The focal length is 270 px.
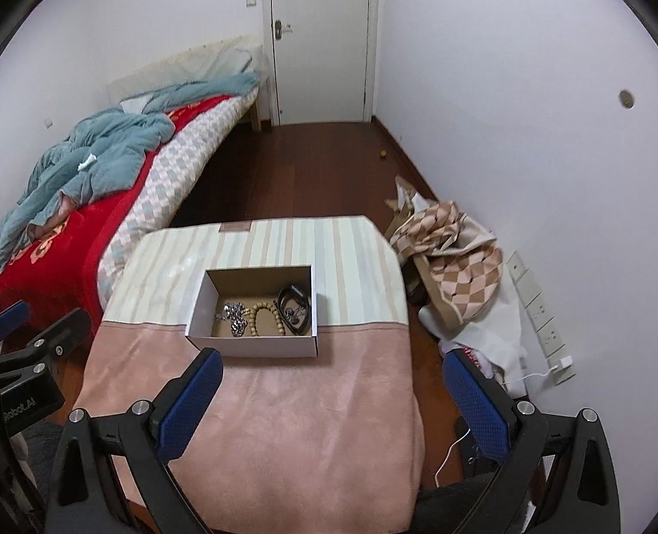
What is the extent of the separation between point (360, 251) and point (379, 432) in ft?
1.07

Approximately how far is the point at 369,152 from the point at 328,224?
1.46 metres

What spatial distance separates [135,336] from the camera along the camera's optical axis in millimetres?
378

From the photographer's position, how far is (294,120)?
7.204 feet

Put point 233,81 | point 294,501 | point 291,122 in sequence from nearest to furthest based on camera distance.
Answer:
point 294,501 → point 233,81 → point 291,122

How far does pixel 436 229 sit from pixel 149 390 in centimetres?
86.0

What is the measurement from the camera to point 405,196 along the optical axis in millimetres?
995

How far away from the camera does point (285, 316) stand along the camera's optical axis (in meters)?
0.41

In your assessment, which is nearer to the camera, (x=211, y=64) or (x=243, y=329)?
(x=243, y=329)

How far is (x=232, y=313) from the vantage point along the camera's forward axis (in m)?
0.42

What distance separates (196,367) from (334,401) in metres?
0.29

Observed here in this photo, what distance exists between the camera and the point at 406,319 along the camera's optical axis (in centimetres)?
43.1

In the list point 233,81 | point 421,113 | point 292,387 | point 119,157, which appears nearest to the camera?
point 292,387

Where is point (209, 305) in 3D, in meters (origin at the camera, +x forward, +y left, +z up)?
(0.396, 0.194, -0.062)

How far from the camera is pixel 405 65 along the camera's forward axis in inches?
50.91

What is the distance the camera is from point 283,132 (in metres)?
2.06

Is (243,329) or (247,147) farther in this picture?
(247,147)

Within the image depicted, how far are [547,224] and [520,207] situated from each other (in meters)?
0.13

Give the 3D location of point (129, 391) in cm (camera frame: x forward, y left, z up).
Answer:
(31.1, 33.1, -20.3)

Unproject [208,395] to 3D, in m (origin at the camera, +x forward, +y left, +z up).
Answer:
(0.088, 0.048, -0.050)

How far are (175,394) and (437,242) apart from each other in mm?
850

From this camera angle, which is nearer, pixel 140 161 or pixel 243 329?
pixel 243 329

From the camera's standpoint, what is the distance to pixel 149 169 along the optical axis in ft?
2.36
